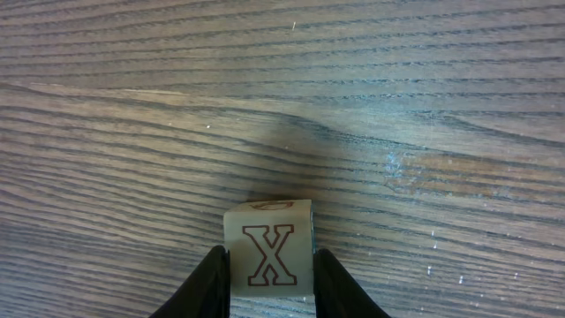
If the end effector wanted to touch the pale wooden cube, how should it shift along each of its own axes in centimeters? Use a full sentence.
Seen from the gripper's frame, the fingertips reach the pale wooden cube by moving 0.4 cm left, 1.1 cm up and 0.5 cm forward.
